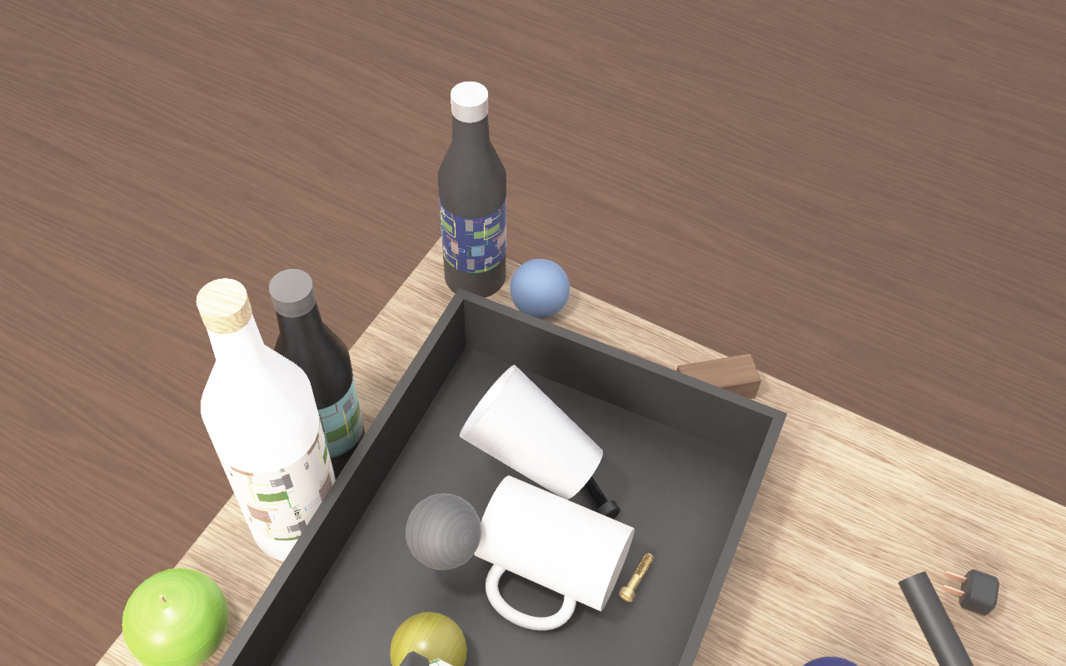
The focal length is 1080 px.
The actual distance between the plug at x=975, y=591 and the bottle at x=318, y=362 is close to 21.2 in.
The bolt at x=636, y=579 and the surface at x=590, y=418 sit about 6.2 in from each other.
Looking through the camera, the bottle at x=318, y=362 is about 31.3 in away.
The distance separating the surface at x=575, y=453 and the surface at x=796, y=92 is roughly 78.3 in.
